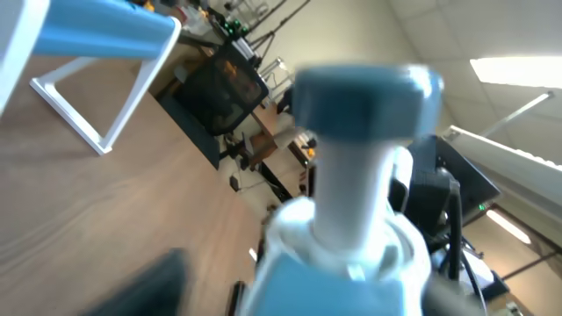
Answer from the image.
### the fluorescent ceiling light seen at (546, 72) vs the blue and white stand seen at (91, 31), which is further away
the fluorescent ceiling light

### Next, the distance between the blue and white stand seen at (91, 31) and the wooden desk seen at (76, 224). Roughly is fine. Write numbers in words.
eleven inches

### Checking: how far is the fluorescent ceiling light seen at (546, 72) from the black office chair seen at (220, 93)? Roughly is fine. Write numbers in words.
one hundred thirteen inches

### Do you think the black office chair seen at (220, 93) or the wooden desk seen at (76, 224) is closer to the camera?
the wooden desk

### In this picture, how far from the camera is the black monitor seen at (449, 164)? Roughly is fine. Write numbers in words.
eight inches

